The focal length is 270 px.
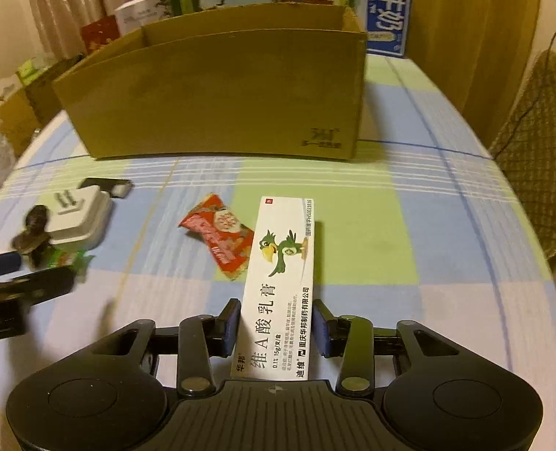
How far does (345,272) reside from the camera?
0.18m

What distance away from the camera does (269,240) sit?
0.15 meters

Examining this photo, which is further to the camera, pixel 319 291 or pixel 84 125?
pixel 84 125

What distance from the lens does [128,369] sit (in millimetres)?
55

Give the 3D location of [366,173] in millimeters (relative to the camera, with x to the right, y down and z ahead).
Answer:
(85, -51, 248)

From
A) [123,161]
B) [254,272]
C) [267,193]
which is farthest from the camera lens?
[123,161]

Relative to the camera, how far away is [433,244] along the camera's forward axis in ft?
0.64

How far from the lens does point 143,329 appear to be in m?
0.08

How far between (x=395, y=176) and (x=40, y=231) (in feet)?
1.15

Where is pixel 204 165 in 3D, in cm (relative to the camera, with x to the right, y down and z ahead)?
(-7.5, -6.1, 26.7)

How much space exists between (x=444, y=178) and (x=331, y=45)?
0.564ft

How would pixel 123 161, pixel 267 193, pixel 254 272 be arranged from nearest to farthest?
pixel 254 272 → pixel 267 193 → pixel 123 161

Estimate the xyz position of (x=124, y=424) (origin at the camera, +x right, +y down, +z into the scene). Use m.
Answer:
(-0.031, 0.039, 0.037)

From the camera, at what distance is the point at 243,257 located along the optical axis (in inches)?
7.48

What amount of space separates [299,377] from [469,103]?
88.8cm

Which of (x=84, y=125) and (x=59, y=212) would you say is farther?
(x=84, y=125)

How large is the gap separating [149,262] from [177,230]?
37 millimetres

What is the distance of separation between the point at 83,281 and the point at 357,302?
0.22 m

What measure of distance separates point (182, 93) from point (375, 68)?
38.2 centimetres

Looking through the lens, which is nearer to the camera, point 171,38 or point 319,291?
point 319,291

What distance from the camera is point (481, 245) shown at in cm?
19.0

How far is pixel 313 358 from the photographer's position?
136 mm

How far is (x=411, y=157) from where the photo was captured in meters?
0.26
